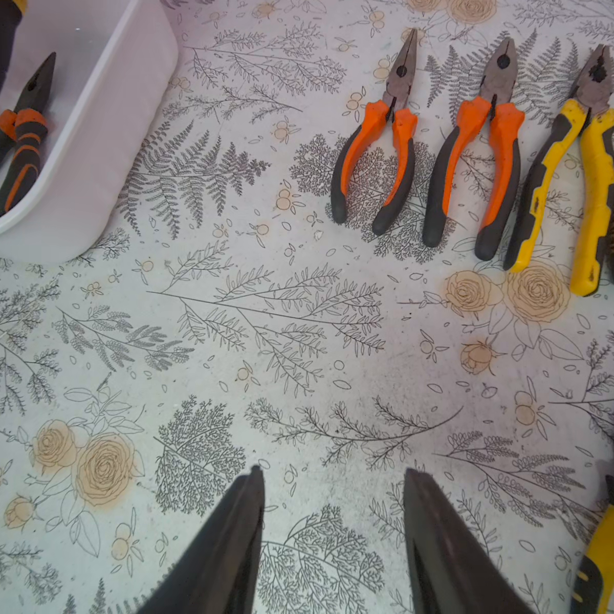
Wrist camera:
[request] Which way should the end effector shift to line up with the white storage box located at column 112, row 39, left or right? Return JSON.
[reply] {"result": "left"}
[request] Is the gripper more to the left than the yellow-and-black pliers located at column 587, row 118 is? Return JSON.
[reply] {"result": true}
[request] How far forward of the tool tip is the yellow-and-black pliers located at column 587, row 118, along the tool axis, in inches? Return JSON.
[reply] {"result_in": 7.9}
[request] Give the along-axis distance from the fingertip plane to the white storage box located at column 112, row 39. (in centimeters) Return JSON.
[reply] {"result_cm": 21.4}
